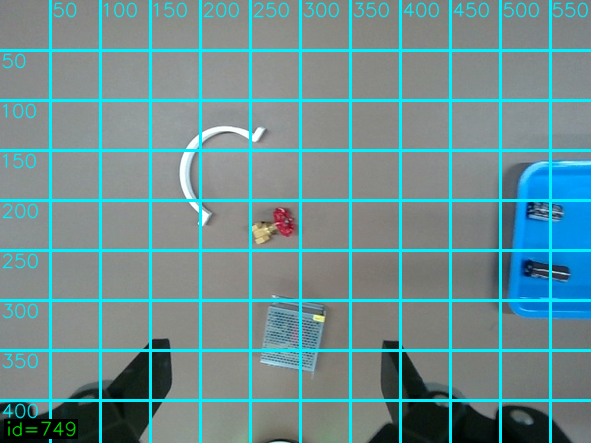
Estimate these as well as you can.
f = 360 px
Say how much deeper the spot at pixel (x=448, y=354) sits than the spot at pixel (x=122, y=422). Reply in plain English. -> Around 568 millimetres deeper.
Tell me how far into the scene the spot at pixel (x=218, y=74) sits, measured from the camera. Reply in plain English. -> 600 millimetres, roughly.
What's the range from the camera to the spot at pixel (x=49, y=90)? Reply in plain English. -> Somewhere near 622 millimetres.
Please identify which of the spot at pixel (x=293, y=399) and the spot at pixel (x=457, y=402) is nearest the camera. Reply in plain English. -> The spot at pixel (x=457, y=402) is closer.
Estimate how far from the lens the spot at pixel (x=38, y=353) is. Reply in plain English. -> I'd estimate 708 millimetres.
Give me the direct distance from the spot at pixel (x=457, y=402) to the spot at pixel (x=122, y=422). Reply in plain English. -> Around 93 millimetres.
